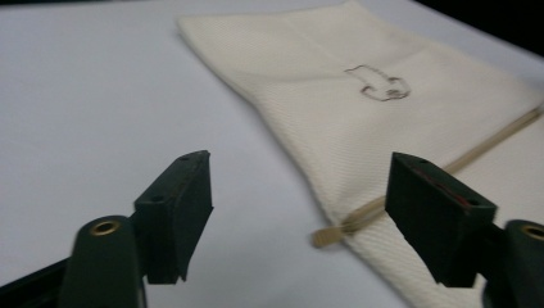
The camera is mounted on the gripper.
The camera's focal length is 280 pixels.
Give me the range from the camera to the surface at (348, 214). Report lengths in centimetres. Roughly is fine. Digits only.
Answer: 20
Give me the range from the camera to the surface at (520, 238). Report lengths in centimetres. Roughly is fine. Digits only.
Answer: 6
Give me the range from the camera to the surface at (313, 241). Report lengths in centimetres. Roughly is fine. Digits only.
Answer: 19
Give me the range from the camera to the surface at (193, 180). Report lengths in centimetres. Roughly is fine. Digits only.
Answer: 8
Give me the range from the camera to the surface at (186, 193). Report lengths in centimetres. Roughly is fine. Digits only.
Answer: 8
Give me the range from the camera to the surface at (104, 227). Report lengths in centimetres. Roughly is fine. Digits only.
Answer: 7
